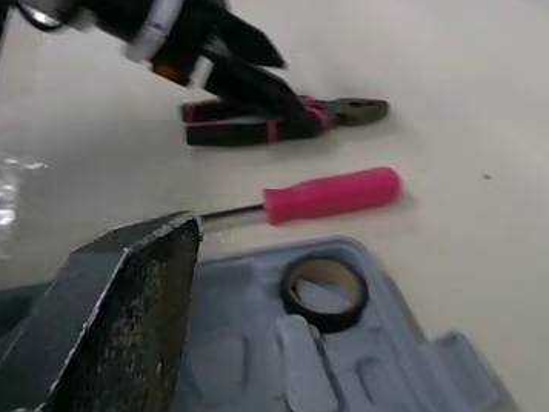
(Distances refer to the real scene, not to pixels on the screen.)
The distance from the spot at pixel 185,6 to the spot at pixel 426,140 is 7.4 inches.
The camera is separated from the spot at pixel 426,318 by 11.6 inches.
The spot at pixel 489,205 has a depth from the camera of 14.5 inches.
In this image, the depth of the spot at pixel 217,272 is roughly 12.2 inches.
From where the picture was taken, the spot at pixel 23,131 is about 17.4 inches away.
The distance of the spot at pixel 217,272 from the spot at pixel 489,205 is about 7.0 inches.
